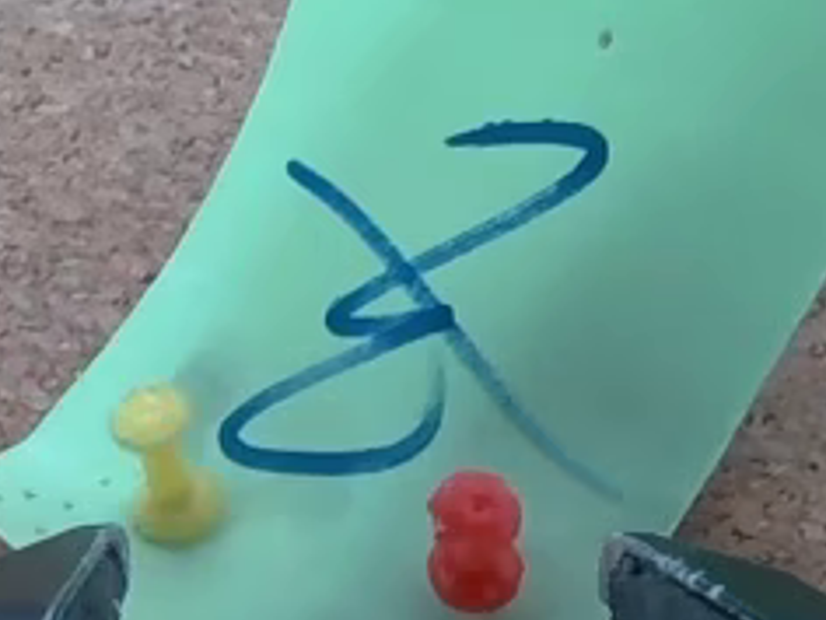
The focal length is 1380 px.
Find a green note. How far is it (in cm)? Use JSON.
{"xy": [516, 341], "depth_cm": 12.4}
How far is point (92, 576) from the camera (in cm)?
8.7
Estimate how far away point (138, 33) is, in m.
0.156
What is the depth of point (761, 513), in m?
0.114
